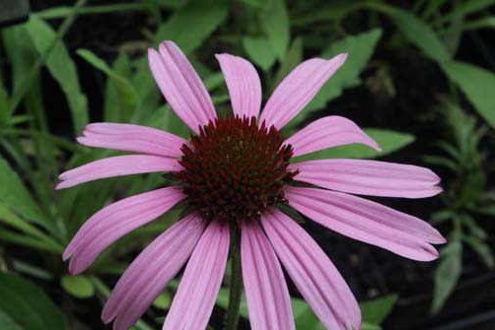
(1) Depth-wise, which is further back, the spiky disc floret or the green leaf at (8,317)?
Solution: green leaf
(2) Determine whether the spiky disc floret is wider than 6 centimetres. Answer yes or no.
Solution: No.
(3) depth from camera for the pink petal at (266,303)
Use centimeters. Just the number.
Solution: 24.7
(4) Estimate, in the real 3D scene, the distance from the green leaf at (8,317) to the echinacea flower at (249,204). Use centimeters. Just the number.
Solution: 12.2
